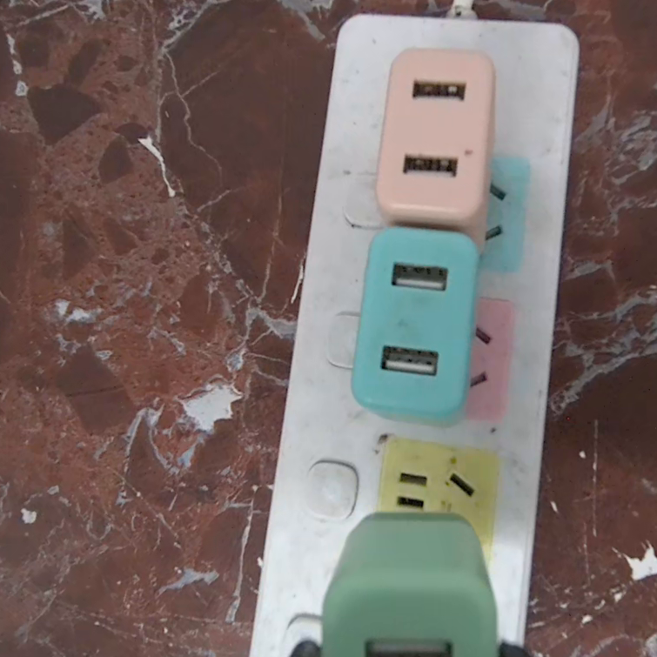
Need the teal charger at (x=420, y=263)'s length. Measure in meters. Maybe 0.041 meters.
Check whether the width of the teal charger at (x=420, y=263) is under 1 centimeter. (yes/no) no
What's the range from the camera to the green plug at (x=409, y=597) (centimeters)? It's roughly 8.6 centimeters from the lens.
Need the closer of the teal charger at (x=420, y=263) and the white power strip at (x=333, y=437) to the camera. The teal charger is the nearer one.
